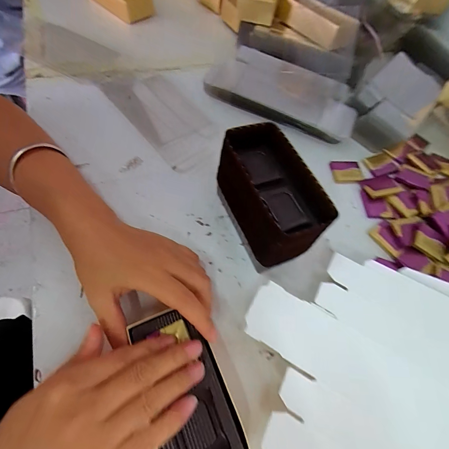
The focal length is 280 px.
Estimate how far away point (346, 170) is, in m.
0.35
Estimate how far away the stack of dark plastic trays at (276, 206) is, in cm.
27.2
